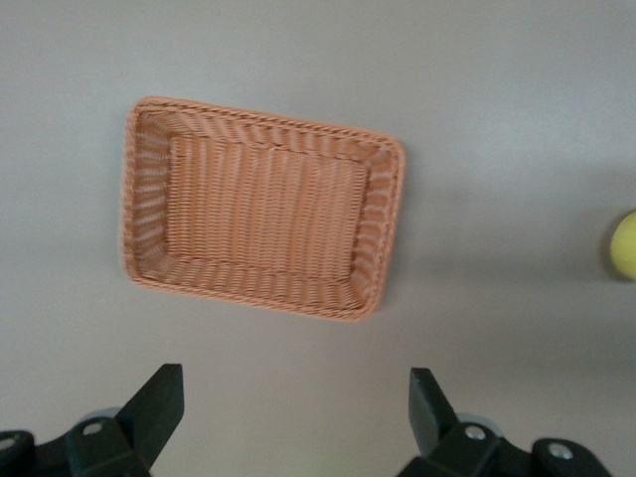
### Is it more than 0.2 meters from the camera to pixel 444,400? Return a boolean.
false

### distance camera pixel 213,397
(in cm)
61.3 centimeters from the camera.

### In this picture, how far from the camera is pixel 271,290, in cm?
It's about 53.3 centimeters away.

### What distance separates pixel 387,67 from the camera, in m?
Pixel 387,67 sits about 0.505 meters away.

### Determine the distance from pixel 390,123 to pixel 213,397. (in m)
approx 0.497 meters

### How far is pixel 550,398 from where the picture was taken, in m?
I'd say 0.602 meters.

